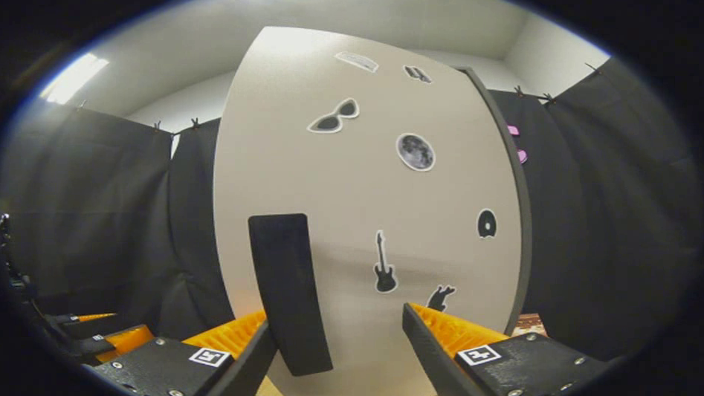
- point column 525, row 124 distance from lens: 27.8 in
- depth at point column 166, row 346: 2.2 in
- depth of point column 174, row 330: 20.3 in
- range to point column 143, row 263: 22.0 in
